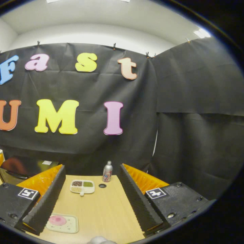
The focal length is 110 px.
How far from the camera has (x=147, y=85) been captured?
41.65 inches

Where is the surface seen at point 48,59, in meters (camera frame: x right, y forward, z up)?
(-0.634, 0.691, 0.712)

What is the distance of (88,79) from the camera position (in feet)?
2.779

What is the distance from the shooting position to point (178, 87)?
818 millimetres

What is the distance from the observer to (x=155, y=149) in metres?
1.013

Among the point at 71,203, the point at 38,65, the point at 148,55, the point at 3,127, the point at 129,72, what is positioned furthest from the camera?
the point at 148,55

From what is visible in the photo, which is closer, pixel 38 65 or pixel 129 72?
pixel 38 65

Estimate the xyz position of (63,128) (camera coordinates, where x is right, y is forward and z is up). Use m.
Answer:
(-0.453, 0.747, -0.062)

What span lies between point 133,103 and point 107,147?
488mm

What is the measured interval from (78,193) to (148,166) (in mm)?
760

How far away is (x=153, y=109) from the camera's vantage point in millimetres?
1051

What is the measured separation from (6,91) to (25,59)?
41.6 cm

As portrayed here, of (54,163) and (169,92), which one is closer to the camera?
(54,163)

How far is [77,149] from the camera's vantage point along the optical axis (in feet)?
2.559

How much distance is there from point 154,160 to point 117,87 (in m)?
0.850

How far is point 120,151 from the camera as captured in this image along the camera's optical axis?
3.010ft

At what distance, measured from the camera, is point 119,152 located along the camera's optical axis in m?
0.912

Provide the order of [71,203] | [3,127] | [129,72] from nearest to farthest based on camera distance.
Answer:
[71,203] < [3,127] < [129,72]

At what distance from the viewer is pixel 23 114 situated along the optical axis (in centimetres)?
57.3

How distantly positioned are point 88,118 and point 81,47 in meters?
0.897

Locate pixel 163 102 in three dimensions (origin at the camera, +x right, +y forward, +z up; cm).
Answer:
(41.5, 98.9, 21.3)

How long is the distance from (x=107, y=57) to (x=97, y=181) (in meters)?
1.286

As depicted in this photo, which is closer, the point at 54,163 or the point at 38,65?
the point at 54,163
